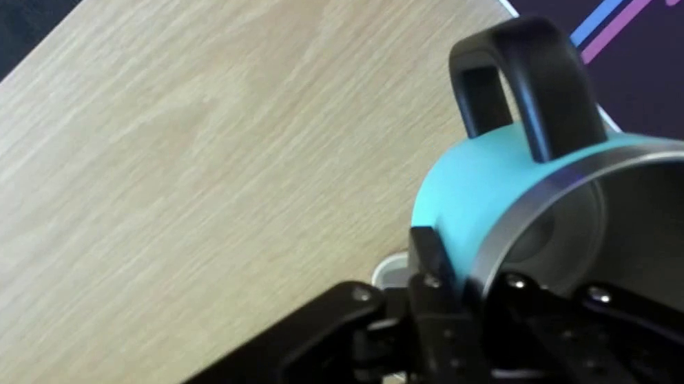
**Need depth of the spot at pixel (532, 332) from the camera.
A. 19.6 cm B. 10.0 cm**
B. 10.0 cm

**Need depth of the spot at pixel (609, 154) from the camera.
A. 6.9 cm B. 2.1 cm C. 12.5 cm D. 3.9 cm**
C. 12.5 cm

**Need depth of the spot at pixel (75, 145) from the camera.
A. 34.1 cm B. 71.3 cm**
A. 34.1 cm

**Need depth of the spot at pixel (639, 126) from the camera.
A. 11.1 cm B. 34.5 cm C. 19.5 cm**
B. 34.5 cm

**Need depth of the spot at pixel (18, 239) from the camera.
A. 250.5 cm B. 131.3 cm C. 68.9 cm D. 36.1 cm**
D. 36.1 cm

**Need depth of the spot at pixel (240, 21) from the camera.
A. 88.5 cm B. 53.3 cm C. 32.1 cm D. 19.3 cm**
C. 32.1 cm

